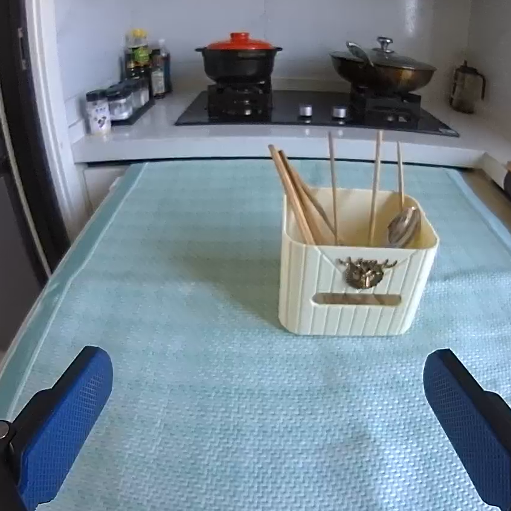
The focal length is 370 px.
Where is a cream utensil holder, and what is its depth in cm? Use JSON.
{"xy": [354, 287], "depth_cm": 36.5}
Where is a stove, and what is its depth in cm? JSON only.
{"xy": [250, 102], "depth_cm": 99.2}
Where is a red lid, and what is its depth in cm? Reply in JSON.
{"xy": [237, 39], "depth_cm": 93.3}
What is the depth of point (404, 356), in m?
0.381
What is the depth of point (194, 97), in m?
1.152
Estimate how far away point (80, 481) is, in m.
0.254
